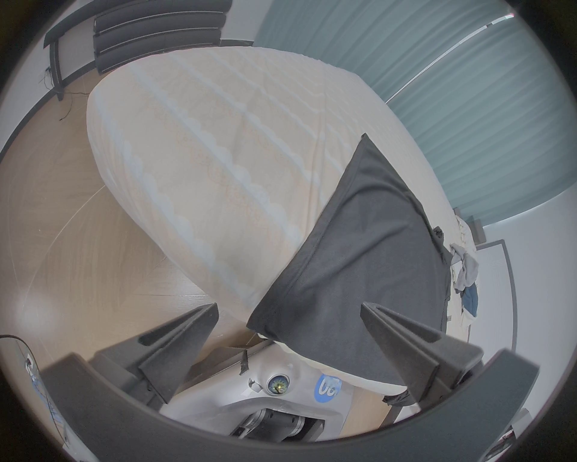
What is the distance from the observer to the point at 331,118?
277 millimetres

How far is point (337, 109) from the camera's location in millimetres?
310

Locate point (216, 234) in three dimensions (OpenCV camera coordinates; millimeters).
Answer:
(-62, 3, 129)

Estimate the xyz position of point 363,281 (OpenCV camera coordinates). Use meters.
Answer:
(0.096, 0.063, 0.180)

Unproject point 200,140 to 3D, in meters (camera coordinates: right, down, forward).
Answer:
(-0.092, -0.096, 0.137)

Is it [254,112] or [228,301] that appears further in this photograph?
[254,112]

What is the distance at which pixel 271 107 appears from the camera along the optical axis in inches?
7.97

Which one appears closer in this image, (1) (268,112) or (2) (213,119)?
(2) (213,119)

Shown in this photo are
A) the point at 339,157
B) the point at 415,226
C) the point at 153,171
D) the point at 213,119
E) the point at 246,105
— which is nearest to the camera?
the point at 153,171

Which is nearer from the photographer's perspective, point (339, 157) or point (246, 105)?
point (246, 105)

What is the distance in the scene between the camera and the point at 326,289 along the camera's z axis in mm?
153

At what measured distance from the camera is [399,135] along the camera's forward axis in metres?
0.56

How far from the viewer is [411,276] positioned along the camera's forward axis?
0.25m

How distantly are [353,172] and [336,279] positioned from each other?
17.3cm

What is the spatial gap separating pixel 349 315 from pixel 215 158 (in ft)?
0.73

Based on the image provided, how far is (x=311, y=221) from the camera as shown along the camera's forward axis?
0.569 ft

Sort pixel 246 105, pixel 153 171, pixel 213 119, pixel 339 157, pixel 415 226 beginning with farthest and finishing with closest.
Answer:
pixel 415 226
pixel 339 157
pixel 246 105
pixel 213 119
pixel 153 171

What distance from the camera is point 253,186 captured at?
0.15m

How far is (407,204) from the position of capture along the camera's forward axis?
12.55 inches

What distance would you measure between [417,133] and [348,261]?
1658 mm

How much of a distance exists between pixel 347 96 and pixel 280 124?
1.336ft

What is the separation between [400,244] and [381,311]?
23.6cm

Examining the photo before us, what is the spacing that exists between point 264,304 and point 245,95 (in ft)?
0.93
